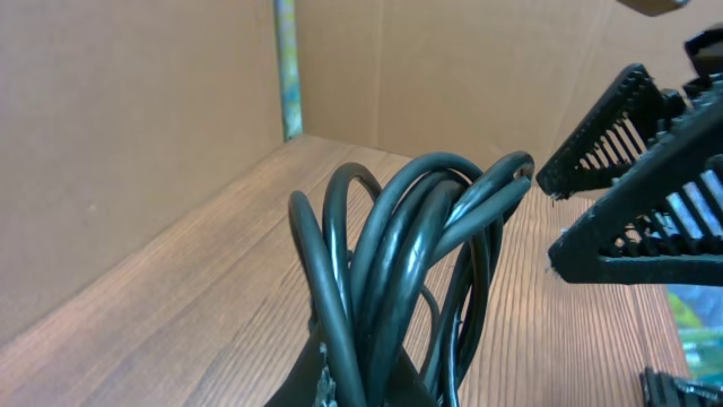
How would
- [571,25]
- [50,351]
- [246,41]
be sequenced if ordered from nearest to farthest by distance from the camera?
[50,351]
[571,25]
[246,41]

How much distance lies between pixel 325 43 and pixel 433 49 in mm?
249

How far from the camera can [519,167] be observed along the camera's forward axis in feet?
0.367

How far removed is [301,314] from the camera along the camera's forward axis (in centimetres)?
51.1

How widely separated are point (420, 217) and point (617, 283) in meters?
0.087

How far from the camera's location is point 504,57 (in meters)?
0.680

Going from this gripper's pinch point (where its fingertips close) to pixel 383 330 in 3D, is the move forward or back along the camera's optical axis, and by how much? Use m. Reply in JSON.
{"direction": "back", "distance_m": 0.018}

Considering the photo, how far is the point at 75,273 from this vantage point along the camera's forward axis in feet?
1.728

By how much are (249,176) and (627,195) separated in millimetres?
760

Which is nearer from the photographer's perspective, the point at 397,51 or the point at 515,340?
the point at 515,340

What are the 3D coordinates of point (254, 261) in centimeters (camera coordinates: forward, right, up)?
(59.1, -17.4, -9.3)

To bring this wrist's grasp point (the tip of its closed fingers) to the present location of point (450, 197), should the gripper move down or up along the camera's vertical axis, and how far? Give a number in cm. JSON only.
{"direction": "up", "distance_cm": 3.5}

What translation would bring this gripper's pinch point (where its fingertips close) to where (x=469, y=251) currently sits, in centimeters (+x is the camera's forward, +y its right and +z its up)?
(3.1, 3.8, 1.7)

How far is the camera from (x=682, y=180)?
105mm

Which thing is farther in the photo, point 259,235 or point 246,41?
point 246,41

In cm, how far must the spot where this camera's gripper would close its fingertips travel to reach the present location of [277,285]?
48.2

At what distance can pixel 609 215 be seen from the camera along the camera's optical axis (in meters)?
0.119

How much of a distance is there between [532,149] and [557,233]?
18.5 centimetres

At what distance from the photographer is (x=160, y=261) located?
1.923 ft

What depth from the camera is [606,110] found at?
0.195 metres

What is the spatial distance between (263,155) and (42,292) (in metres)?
0.484

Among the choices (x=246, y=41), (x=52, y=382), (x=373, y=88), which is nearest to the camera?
(x=52, y=382)

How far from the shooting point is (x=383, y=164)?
858mm

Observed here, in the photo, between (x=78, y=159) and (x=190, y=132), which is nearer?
(x=78, y=159)

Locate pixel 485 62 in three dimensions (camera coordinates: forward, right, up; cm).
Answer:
(69.9, 23.4, 27.0)

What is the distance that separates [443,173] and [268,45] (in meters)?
0.781

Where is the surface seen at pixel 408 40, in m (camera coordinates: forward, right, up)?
(0.738, 0.092, 0.330)
